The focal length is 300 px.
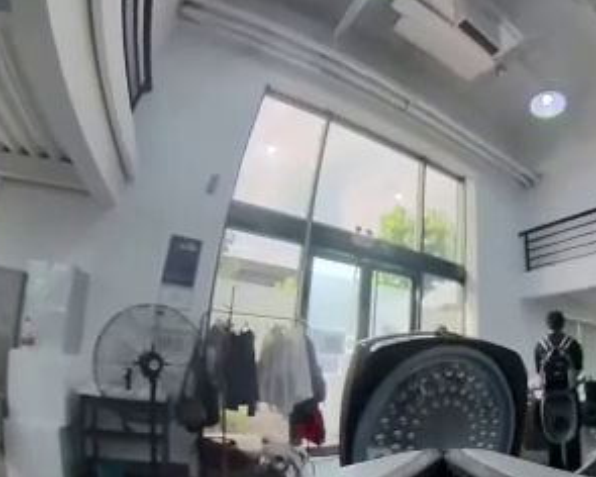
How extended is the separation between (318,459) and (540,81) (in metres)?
6.440

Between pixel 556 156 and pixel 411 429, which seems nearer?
pixel 411 429

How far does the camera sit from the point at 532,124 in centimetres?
466.5

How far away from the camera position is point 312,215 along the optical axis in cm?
390.5

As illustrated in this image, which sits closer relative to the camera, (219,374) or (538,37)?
(219,374)

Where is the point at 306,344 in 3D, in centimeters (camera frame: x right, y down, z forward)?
(3.6, 98.7, 288.8)

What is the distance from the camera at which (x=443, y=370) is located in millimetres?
294

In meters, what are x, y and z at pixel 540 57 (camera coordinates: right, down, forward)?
(3.387, -3.141, 3.620)

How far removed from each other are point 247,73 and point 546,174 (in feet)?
16.779

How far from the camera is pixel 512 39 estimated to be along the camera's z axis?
10.208 feet

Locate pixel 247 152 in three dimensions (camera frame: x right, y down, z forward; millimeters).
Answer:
(-618, -1006, 3911)

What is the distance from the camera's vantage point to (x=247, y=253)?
11.680ft

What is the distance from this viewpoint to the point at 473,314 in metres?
3.900

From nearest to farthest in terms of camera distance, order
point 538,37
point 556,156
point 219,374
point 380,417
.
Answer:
point 380,417
point 219,374
point 538,37
point 556,156

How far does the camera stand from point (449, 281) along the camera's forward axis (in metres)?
4.241

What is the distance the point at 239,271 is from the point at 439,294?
9.048 ft

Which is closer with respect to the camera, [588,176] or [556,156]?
[588,176]

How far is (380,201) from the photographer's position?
4330mm

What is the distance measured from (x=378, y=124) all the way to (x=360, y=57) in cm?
102.7

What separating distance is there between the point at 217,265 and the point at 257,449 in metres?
1.765

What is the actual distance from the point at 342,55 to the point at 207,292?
3.197 meters

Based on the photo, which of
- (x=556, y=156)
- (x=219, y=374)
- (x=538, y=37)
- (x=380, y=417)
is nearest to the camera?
(x=380, y=417)

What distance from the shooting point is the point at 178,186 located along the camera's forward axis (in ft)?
10.845
